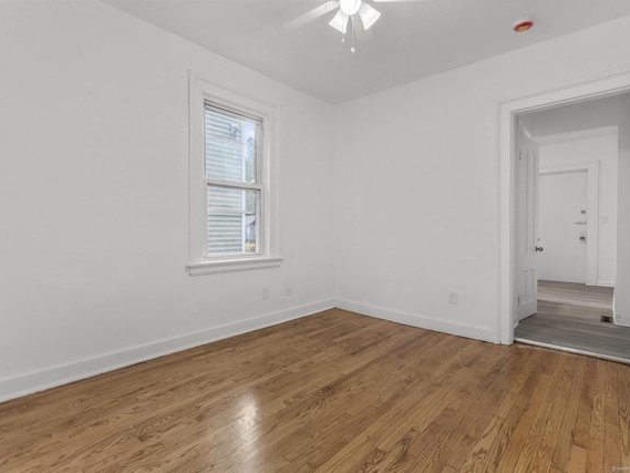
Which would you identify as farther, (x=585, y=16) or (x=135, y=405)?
(x=585, y=16)

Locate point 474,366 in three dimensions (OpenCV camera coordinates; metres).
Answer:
(1.24, 1.01, 2.63)

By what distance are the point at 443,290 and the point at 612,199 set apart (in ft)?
15.8

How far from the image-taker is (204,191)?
3.14 metres

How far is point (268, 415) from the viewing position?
6.35 ft

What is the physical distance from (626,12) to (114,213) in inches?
161

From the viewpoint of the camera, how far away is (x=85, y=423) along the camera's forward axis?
6.11 ft

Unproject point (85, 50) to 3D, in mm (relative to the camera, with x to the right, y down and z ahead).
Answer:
(-1631, -1324, 2408)

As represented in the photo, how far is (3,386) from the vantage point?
6.89ft

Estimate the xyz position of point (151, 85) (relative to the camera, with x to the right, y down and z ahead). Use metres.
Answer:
(-1.33, -1.23, 2.75)

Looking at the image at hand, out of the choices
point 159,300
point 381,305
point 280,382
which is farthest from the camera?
point 381,305

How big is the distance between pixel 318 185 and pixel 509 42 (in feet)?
7.77

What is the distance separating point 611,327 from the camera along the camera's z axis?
3.57 m

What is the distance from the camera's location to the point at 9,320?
7.00 ft

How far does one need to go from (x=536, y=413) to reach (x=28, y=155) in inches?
138

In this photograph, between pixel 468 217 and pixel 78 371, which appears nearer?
pixel 78 371

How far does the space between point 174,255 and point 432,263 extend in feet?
8.40

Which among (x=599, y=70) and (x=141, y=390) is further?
(x=599, y=70)

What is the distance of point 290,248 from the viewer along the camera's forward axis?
13.0 ft

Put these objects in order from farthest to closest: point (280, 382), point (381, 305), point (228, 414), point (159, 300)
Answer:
point (381, 305), point (159, 300), point (280, 382), point (228, 414)

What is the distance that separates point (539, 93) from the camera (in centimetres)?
292

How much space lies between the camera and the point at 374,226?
13.3ft

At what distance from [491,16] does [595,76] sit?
0.97m
